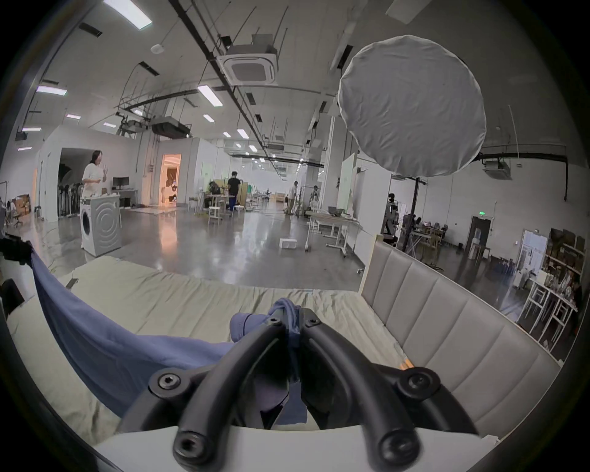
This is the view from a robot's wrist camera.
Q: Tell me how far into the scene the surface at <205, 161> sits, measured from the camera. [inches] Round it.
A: The camera is 251 in from the surface at <205, 161>.
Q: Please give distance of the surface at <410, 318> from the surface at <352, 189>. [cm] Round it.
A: Roughly 353 cm.
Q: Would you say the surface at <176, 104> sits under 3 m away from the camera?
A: No.
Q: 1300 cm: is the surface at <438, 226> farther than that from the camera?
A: No.
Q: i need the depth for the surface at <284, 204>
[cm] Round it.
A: The surface at <284, 204> sits about 702 cm away.
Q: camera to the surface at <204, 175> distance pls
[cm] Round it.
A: 647 cm, roughly.
